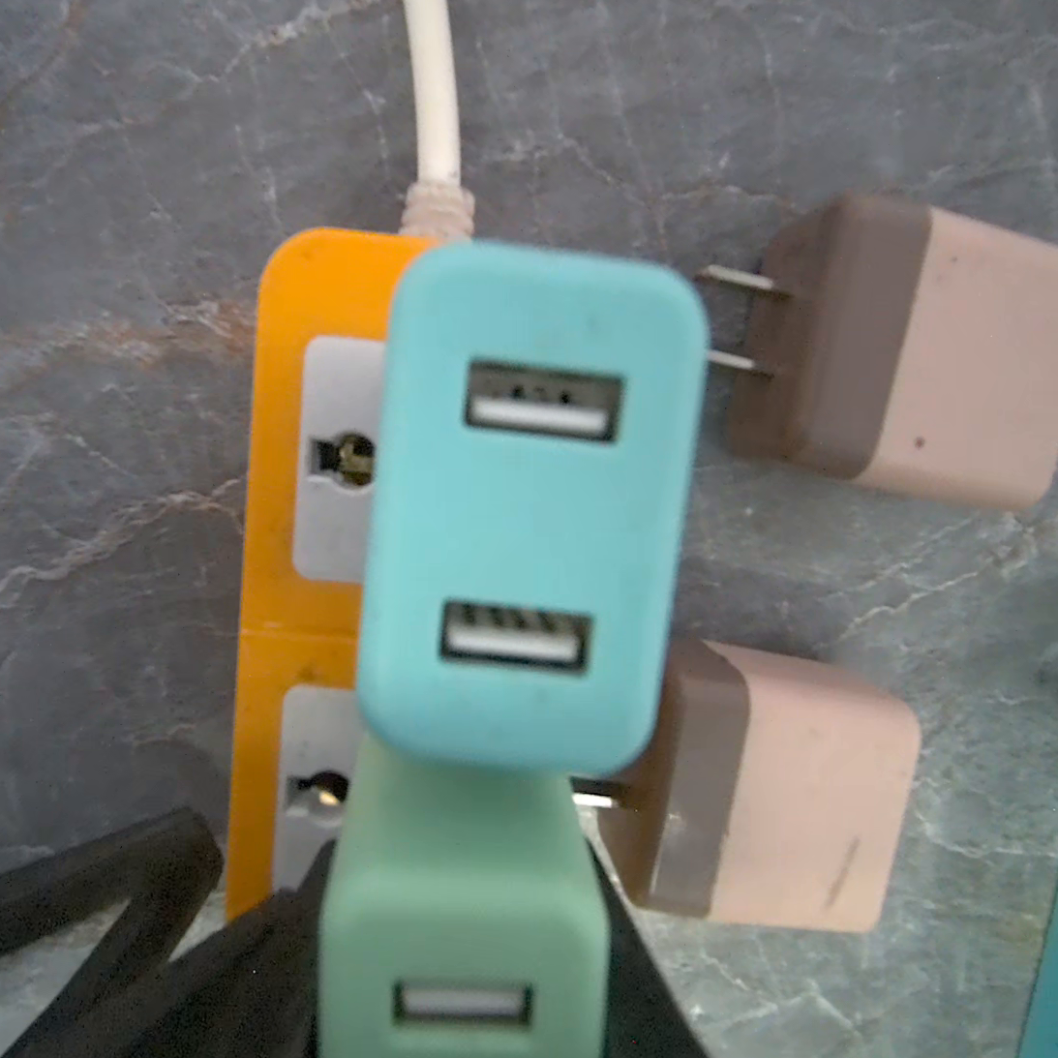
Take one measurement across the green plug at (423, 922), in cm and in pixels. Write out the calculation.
True span ~ 2.6 cm
Endpoints: (317, 922), (607, 922)
Span in pixels = 607 - 317 = 290 px
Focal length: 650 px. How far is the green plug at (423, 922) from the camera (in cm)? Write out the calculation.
Distance = focal length * true span / span in pixels = 650 * 2.6 / 290 = 5.8 cm
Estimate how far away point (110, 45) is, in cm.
11.9
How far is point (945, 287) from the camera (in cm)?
10.0
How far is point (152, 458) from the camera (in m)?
0.127
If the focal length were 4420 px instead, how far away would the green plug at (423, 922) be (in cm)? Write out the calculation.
Distance = focal length * true span / span in pixels = 4420 * 2.6 / 290 = 39.6 cm
